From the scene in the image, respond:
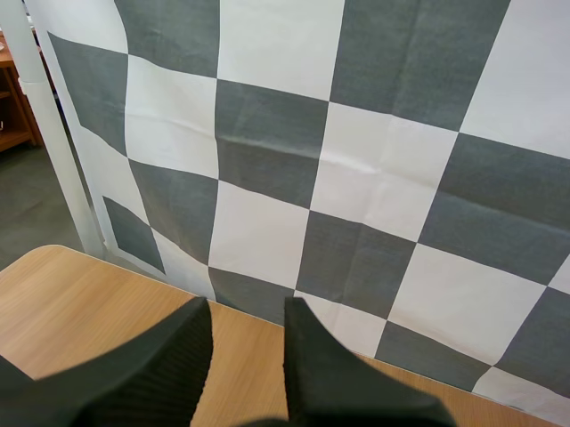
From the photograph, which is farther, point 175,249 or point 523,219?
point 175,249

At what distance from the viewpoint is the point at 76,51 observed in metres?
0.521

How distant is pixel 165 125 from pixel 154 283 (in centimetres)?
30.6

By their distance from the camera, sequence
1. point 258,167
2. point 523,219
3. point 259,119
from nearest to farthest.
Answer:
point 523,219 < point 259,119 < point 258,167

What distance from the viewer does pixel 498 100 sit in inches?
13.64

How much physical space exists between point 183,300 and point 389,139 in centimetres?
45.4

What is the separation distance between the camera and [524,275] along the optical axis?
0.415 metres

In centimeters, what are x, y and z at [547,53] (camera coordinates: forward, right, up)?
(31.5, 24.0, 15.1)

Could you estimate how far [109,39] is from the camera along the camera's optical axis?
49.1 centimetres

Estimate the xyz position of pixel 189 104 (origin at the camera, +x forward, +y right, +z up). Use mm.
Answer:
(492, -140, 161)

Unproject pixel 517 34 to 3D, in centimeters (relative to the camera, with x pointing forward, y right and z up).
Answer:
(31.9, 21.5, 17.1)

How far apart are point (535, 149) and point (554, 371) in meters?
0.308

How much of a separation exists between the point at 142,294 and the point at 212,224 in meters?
0.202

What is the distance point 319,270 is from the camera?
54.8cm

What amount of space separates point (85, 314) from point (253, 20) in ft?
1.772

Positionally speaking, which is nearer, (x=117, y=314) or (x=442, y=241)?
(x=442, y=241)

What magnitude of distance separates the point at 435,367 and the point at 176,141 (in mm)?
538

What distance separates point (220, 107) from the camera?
47.8cm

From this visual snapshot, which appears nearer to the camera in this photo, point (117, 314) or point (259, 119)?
point (259, 119)

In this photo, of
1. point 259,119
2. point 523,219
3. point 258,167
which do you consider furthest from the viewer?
point 258,167

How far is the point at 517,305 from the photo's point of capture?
1.428ft

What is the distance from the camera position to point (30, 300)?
0.605 metres

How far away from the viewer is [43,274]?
0.650 m
